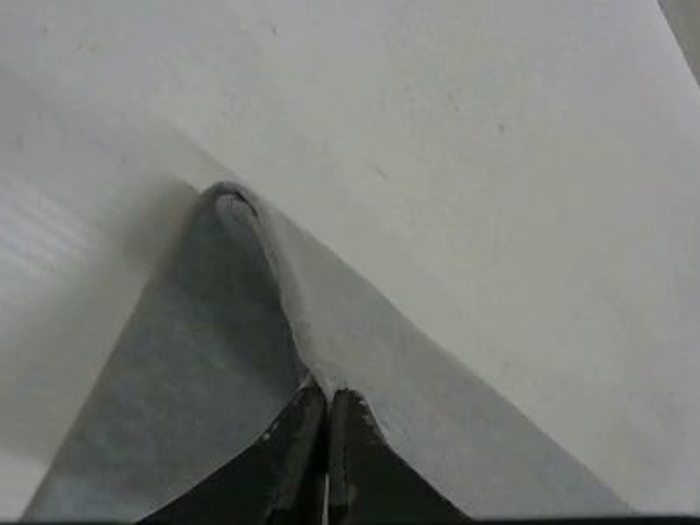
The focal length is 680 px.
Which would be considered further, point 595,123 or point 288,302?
point 595,123

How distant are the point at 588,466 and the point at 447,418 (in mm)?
163

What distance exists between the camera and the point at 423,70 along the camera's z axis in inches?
13.00

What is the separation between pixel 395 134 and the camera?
31.6 cm

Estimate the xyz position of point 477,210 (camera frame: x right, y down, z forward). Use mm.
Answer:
(67, -27, 358)

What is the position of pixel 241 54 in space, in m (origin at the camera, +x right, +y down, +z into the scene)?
(-0.040, -0.077, 0.260)

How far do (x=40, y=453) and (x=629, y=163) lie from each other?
16.57 inches

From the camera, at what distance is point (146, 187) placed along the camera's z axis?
0.232 m

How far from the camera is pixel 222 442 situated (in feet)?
0.811

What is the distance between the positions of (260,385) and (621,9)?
373mm

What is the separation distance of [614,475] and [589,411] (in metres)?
0.066

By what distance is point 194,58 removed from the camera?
0.809ft

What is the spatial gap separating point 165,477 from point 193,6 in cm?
16.6

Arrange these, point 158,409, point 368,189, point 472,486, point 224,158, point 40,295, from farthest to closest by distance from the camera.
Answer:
point 472,486 → point 368,189 → point 224,158 → point 158,409 → point 40,295

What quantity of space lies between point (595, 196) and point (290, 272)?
0.257 m

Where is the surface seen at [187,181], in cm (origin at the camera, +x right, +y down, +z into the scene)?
(-5.7, -2.9, 24.3)

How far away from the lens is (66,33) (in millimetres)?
216

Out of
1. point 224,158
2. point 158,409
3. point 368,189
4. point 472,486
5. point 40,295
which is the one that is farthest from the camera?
point 472,486

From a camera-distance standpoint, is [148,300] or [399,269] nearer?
[148,300]

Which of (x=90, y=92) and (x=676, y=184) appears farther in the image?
(x=676, y=184)

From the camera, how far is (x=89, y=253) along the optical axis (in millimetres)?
218

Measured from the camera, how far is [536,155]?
397 millimetres

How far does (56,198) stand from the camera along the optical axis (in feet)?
0.695
